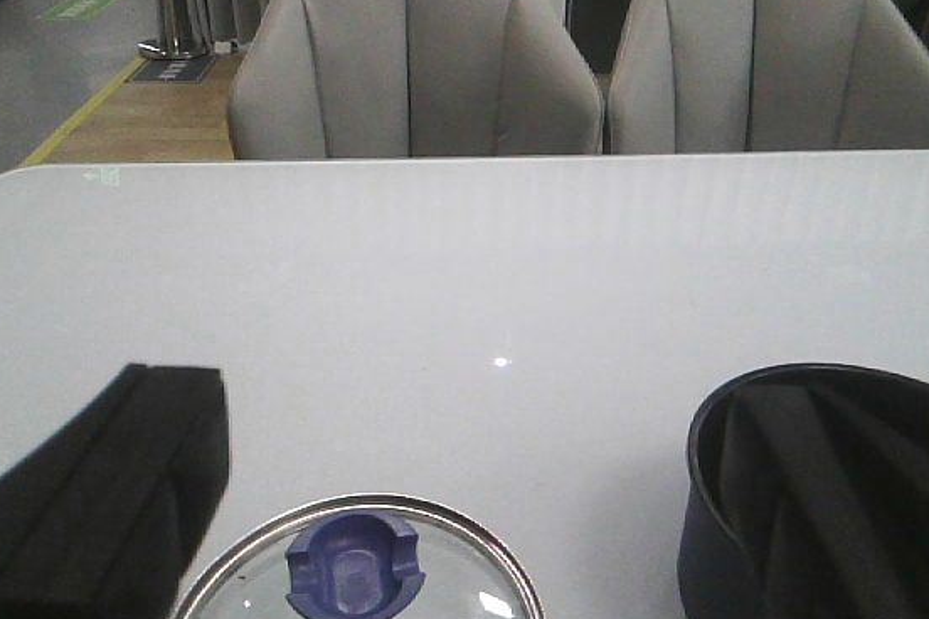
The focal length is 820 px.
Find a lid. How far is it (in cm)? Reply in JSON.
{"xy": [359, 586], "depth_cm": 34.8}
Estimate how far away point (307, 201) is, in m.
0.799
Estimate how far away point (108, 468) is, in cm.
8.0
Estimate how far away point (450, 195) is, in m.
0.821
